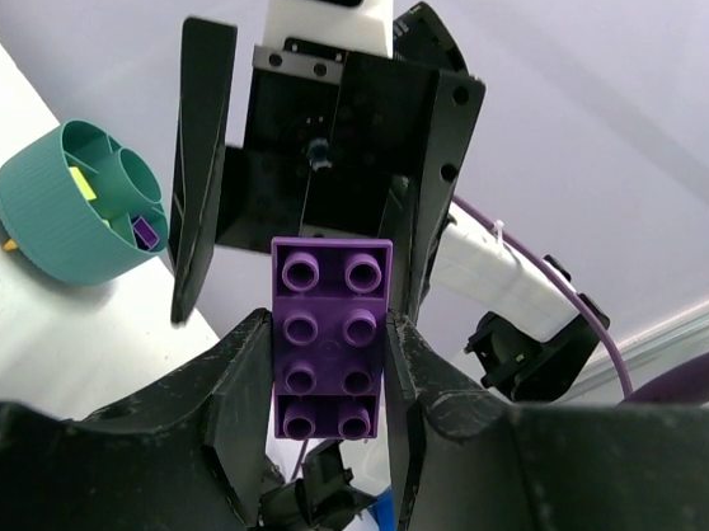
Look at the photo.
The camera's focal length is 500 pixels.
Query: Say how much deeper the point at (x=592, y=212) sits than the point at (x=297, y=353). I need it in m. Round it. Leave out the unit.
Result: 0.65
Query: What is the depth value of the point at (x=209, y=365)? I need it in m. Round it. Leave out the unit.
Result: 0.10
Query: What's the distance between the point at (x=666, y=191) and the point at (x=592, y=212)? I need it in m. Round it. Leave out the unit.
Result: 0.12
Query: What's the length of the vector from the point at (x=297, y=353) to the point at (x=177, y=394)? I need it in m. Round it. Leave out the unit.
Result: 0.06
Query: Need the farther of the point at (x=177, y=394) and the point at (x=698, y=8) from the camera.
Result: point at (x=698, y=8)
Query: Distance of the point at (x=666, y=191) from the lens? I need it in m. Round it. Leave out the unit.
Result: 0.78
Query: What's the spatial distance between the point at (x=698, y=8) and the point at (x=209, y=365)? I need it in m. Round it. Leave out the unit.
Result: 0.87
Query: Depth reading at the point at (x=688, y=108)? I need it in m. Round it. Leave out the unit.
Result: 0.74
